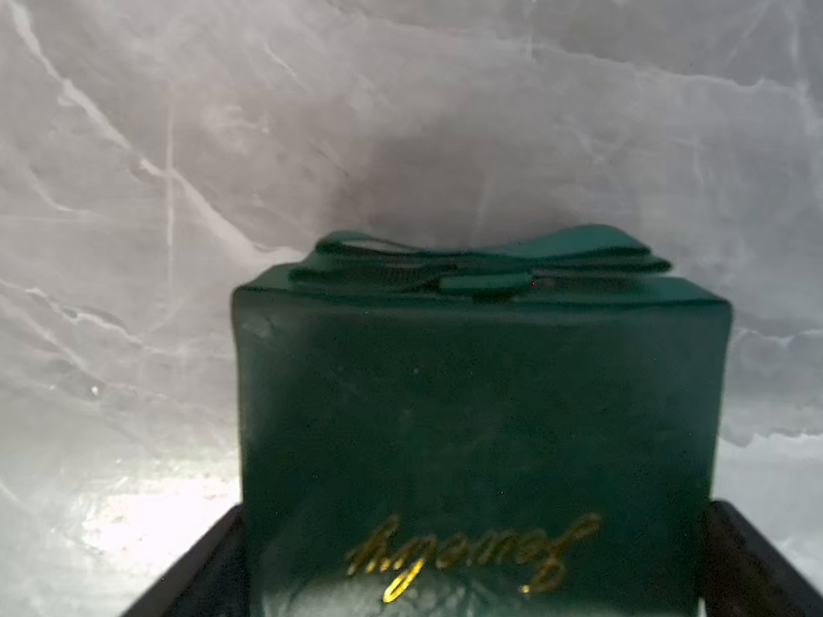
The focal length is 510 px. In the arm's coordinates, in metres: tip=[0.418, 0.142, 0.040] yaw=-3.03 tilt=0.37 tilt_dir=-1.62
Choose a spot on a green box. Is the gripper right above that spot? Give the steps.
Green box: at (476, 395)
Spot straight below the gripper: (483, 531)
Error right in the picture ≈ -0.002 m
Error up in the picture ≈ 0.027 m
Picture right, in the arm's axes = (cos(yaw), sin(yaw)) = (cos(-3.03), sin(-3.03)) = (-0.994, -0.111)
Picture up, in the arm's axes = (-sin(yaw), cos(yaw)) = (0.111, -0.994)
Move = error right × picture right + error up × picture up = -0.002 × (-0.994, -0.111) + 0.027 × (0.111, -0.994) = (0.005, -0.027) m
Goal = tip + move = (0.418, 0.142) + (0.005, -0.027) = (0.423, 0.115) m
Distance to move = √(0.005² + (-0.027)²) = 0.027 m
Lined up (within 0.02 m)? 0.027 ≥ 0.02, so no
